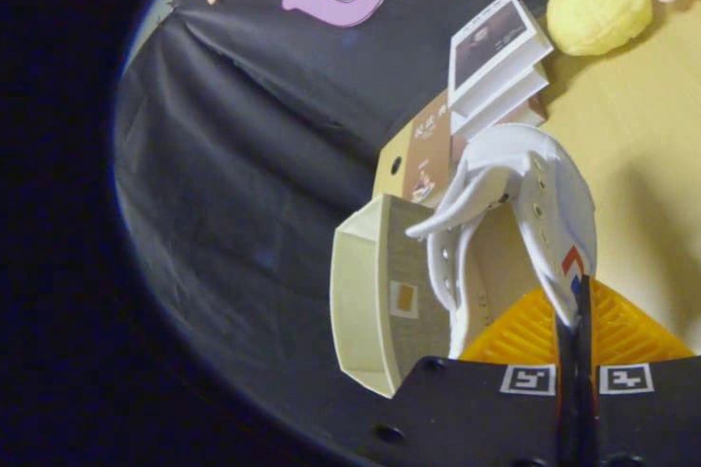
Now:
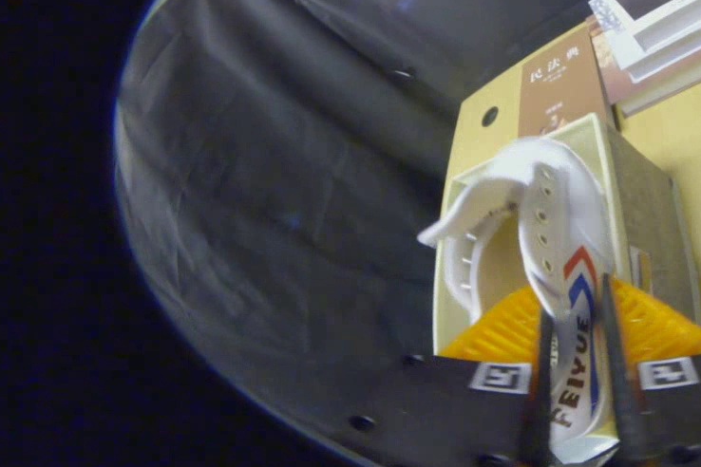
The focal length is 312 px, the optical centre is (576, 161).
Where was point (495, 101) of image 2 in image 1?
[399, 151]
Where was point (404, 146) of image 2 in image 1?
[337, 192]
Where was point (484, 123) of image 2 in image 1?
[392, 172]
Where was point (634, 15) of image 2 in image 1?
[457, 83]
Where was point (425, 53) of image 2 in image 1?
[345, 106]
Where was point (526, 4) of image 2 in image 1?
[421, 56]
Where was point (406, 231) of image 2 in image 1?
hidden
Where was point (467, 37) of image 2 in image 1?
[377, 90]
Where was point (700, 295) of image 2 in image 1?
hidden
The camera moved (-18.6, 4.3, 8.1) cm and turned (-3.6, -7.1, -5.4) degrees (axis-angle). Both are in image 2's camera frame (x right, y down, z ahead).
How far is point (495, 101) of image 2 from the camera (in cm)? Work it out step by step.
Same point in image 1: (399, 151)
Lens distortion: too large to triangulate
Estimated depth ≈ 72.5 cm
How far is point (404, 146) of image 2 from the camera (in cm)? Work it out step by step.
Same point in image 1: (337, 192)
Lens distortion: too large to triangulate
Estimated depth ≈ 83.3 cm
